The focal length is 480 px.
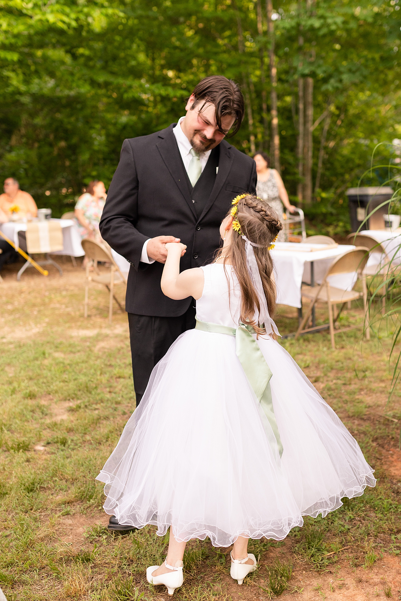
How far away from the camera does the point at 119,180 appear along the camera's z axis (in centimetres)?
201

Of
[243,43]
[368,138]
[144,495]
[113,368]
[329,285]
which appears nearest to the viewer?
[144,495]

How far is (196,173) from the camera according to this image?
2111mm

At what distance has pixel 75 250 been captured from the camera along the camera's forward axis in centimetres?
877

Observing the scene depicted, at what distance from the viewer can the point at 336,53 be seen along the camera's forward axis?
9.70 m

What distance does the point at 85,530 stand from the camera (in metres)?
2.28

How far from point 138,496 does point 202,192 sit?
4.15 ft

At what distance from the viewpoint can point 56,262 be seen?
32.9 feet

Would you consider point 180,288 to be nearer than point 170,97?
Yes

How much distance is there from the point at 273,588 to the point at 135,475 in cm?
72

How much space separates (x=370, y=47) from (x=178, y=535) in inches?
393

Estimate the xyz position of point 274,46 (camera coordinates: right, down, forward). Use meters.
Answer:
(1.59, -5.44, 10.21)

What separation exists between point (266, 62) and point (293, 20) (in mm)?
3374

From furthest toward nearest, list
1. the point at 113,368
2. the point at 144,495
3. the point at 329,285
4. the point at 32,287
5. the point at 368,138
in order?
the point at 368,138 > the point at 32,287 > the point at 329,285 > the point at 113,368 > the point at 144,495

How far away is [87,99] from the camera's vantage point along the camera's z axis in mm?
10953

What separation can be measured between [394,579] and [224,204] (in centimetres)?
170

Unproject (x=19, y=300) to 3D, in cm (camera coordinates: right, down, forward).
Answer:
(-267, 0, 704)

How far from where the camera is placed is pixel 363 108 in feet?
42.0

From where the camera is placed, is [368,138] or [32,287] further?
[368,138]

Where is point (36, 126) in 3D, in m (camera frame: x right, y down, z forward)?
(-4.03, -4.28, 11.73)

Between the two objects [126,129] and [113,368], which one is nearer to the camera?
[113,368]

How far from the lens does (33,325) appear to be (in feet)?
19.2

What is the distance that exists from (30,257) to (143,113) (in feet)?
15.9
